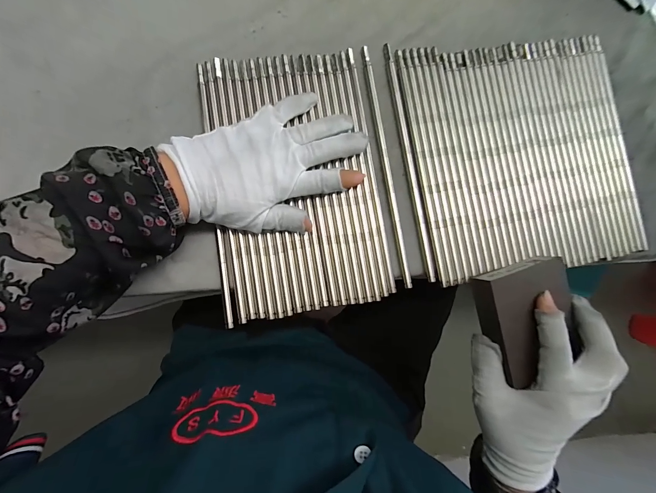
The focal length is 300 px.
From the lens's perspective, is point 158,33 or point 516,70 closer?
point 158,33

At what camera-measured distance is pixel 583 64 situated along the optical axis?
1.089 feet

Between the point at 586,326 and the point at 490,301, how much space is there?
0.074 metres

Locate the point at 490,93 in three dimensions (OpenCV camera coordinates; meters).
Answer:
(0.169, -0.159, 0.314)

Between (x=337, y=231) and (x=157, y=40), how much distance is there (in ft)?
0.801

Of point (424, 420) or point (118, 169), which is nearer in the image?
point (118, 169)

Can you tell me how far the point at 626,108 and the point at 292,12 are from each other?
375 mm

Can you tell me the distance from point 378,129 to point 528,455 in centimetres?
29.6

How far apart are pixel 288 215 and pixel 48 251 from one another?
152mm

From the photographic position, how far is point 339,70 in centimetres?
29.4

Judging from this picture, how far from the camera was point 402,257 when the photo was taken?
0.927 feet

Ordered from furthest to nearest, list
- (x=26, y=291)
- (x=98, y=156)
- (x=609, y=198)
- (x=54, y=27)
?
(x=609, y=198) → (x=54, y=27) → (x=98, y=156) → (x=26, y=291)

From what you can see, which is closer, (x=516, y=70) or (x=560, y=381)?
(x=560, y=381)

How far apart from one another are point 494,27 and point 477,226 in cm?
22.3

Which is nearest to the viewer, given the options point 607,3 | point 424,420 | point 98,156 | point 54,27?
point 98,156

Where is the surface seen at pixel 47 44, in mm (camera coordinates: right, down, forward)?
(-245, -176, 262)

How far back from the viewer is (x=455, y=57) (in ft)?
1.027

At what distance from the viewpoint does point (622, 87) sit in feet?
1.106

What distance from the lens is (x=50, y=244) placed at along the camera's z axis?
0.559 feet

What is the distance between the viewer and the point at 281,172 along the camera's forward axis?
248mm

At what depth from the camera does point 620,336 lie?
1.386m

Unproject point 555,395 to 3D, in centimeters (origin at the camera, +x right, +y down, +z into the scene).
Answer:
(15.8, 10.3, 20.9)

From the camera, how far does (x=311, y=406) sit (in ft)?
0.696
